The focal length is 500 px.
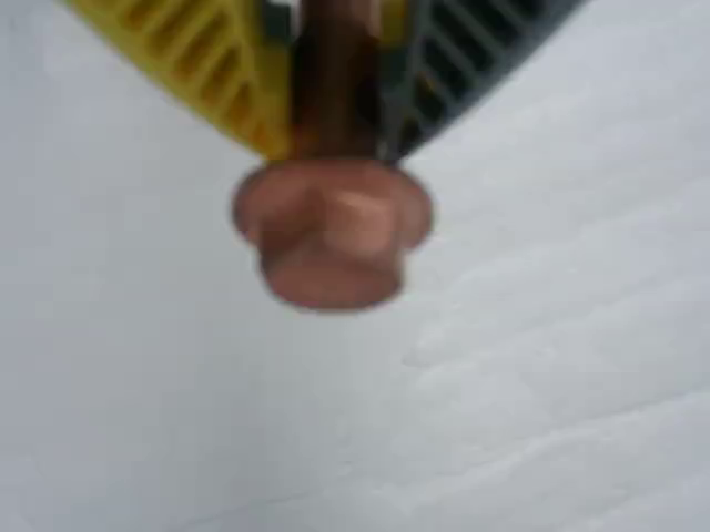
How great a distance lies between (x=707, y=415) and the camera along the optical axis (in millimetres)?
245

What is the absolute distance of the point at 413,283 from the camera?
0.963 feet

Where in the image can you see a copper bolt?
[334, 237]

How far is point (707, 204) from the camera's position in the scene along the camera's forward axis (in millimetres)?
267
